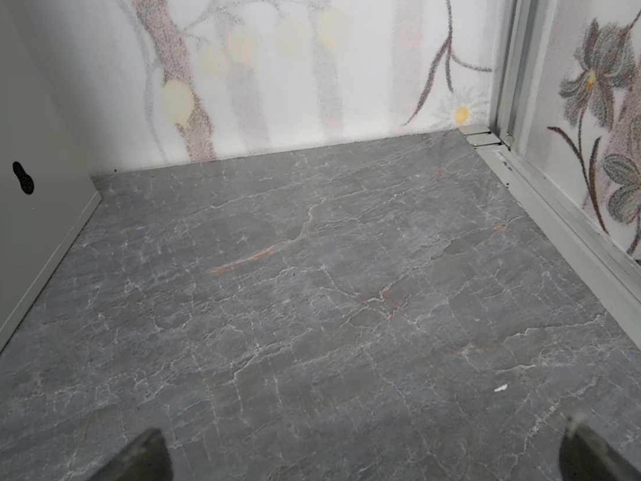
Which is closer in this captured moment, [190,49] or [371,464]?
[371,464]

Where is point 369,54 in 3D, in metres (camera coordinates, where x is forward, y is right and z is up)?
(0.455, 0.060, 0.205)

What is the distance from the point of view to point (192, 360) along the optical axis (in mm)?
262

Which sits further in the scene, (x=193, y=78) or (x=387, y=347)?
(x=193, y=78)

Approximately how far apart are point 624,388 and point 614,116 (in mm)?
240

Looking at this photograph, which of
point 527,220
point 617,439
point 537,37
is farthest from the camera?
point 537,37

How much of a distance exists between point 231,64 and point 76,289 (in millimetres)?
267

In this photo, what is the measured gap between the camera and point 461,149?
421 mm

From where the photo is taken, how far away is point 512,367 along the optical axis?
22.7 cm

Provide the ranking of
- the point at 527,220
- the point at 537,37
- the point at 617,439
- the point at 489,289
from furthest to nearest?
the point at 537,37
the point at 527,220
the point at 489,289
the point at 617,439

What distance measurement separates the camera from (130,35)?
429 millimetres

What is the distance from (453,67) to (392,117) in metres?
0.093

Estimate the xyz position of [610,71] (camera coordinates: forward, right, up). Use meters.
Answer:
(0.324, 0.261, 0.142)

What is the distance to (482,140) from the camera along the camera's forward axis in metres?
0.467

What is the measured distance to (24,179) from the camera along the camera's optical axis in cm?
32.1

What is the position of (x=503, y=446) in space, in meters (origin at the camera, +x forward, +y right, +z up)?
(0.197, 0.095, -0.098)

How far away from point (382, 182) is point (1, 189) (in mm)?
297

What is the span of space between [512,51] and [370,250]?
304 mm

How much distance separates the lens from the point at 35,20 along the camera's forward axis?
0.416m

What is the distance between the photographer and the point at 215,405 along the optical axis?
237mm

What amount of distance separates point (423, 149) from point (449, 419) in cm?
29.0

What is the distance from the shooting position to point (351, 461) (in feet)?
0.667

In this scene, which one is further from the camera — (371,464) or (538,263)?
(538,263)
